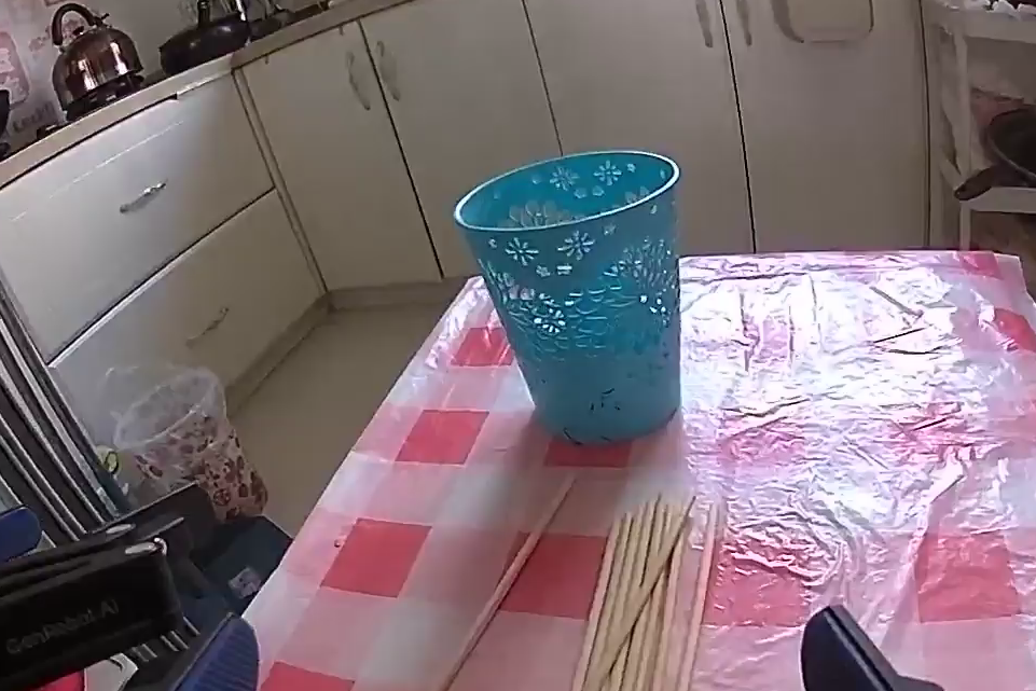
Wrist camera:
how wide would u say the blue basket is
[m] Return JSON. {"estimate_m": 0.110}
depth from camera for the blue basket
[m] Return JSON. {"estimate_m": 0.332}
